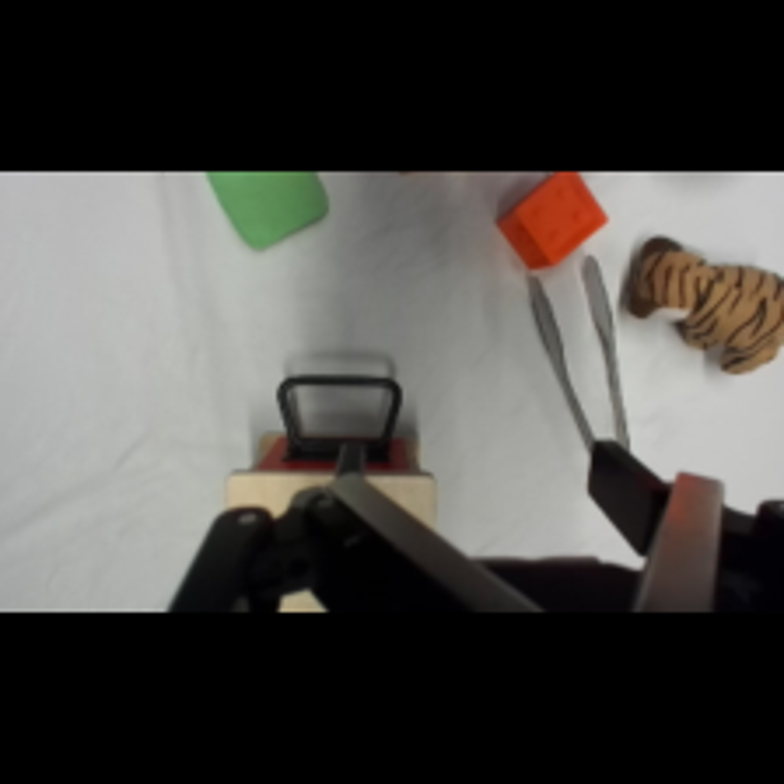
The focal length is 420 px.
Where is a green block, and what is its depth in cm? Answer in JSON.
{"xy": [264, 208], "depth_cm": 34.1}
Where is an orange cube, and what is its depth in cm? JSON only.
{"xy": [561, 215], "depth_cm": 33.8}
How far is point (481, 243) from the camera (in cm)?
38.8
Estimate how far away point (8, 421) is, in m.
0.39
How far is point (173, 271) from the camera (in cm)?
37.7
